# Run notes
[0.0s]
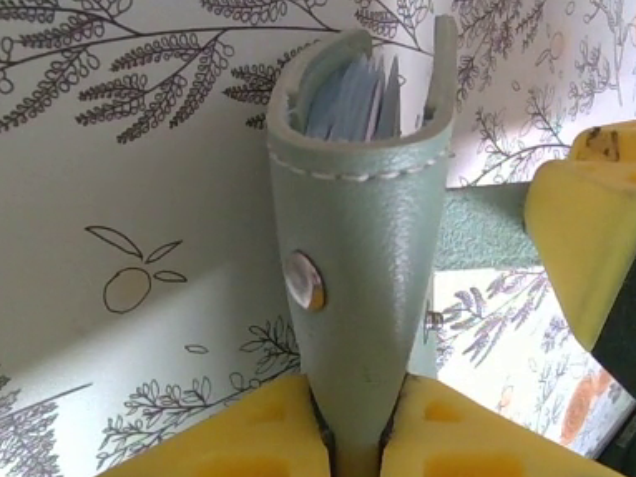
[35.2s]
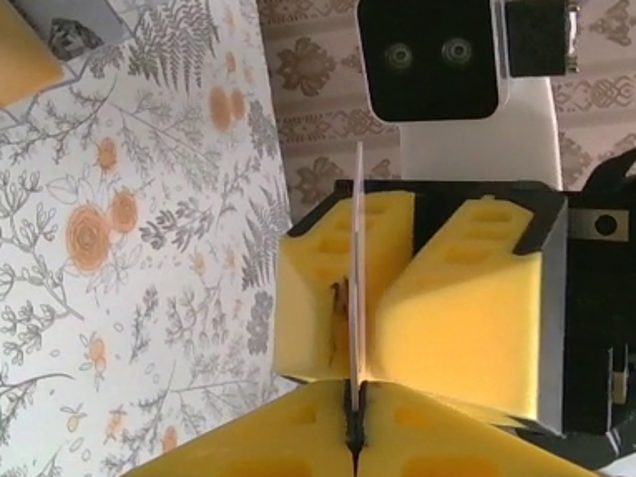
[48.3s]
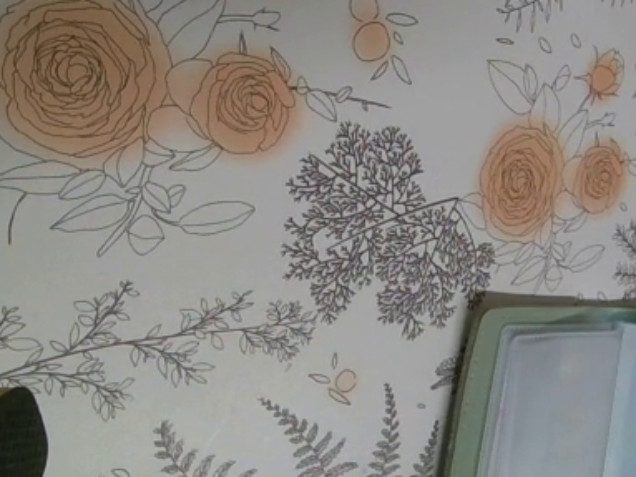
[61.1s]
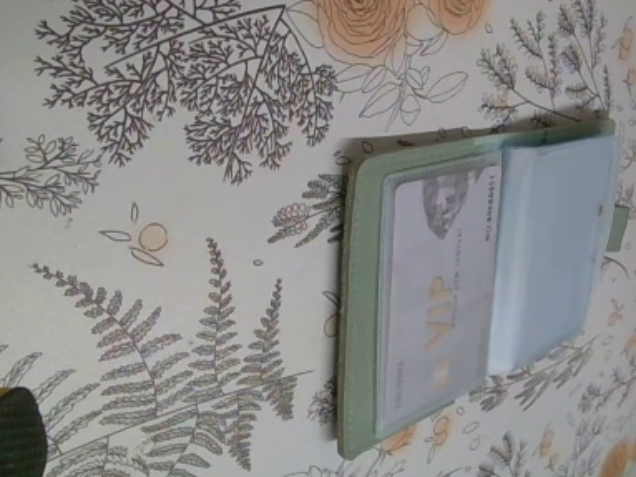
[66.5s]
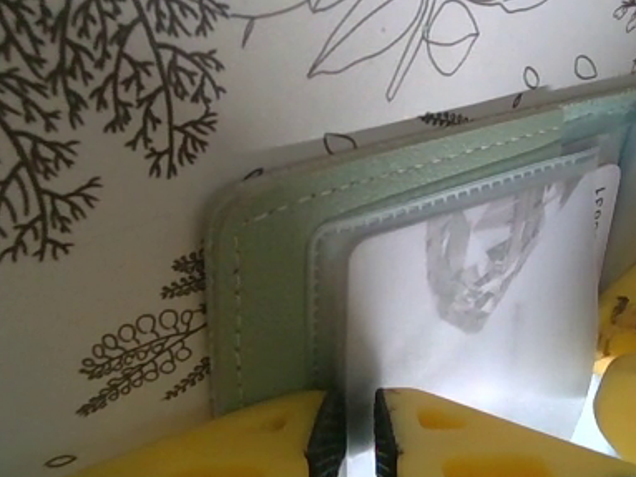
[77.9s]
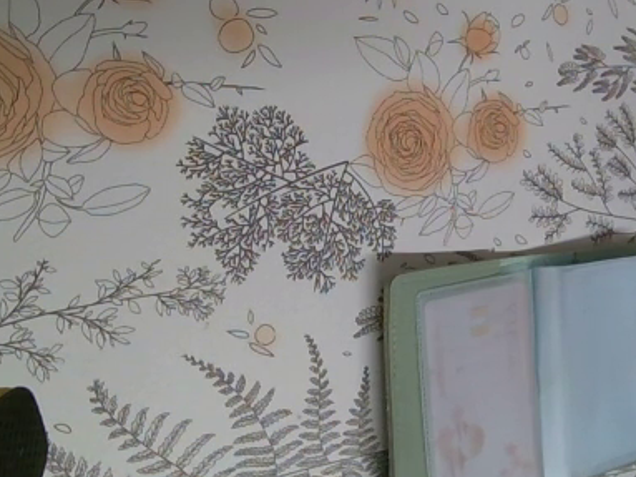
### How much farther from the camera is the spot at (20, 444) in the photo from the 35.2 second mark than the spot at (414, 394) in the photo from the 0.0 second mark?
9.6 in

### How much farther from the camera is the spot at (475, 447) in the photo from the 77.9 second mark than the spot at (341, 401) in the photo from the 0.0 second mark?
7.0 in

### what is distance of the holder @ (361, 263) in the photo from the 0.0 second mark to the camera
3.0 in

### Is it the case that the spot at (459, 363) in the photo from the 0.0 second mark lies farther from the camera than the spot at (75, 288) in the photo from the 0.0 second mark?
yes

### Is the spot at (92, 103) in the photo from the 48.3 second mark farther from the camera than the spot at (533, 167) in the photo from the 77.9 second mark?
no

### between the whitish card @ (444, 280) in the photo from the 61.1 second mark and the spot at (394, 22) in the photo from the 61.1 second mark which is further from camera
the whitish card @ (444, 280) in the photo from the 61.1 second mark

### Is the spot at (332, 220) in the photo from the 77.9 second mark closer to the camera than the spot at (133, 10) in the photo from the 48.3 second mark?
no

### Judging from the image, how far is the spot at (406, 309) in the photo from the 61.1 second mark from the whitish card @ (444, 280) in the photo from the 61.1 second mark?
0.8 in

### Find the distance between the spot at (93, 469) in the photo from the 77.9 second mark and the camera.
8.1 in

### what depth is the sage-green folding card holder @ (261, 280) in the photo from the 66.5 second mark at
3.1 in

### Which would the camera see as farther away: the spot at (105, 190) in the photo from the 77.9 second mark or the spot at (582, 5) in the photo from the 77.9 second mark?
the spot at (582, 5) in the photo from the 77.9 second mark

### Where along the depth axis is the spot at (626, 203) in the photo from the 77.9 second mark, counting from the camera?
11.9 in

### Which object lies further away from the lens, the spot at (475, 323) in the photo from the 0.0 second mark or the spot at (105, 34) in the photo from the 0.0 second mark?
the spot at (475, 323) in the photo from the 0.0 second mark

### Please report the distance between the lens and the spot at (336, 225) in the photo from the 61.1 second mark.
7.8 in

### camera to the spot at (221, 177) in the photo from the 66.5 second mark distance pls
2.8 in

